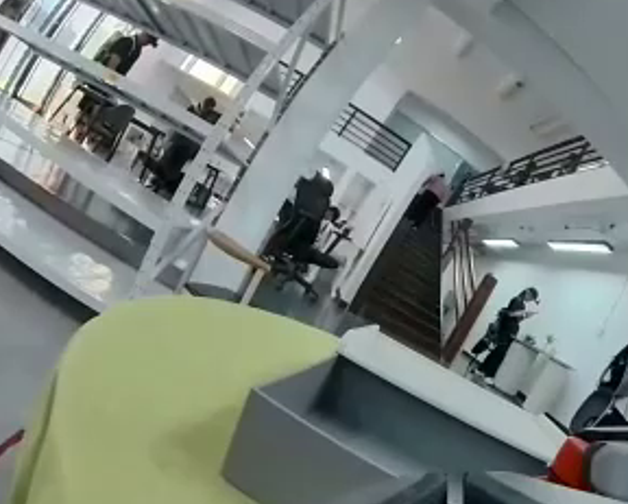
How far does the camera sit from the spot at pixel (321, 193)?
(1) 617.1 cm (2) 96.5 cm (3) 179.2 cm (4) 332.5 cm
4
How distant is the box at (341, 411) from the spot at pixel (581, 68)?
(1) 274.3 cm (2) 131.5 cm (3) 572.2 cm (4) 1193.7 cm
1
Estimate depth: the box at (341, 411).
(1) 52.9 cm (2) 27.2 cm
2
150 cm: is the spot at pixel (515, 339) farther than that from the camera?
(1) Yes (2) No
1
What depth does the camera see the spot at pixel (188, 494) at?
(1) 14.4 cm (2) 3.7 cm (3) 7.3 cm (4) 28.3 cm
1
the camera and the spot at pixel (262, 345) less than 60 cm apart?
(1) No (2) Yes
2
